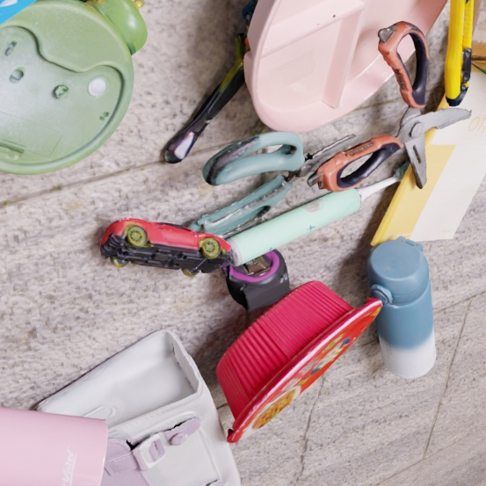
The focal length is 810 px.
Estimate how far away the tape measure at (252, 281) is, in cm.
72.5
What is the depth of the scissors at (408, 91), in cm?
69.8
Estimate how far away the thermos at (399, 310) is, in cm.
86.3
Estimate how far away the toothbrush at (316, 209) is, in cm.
75.0
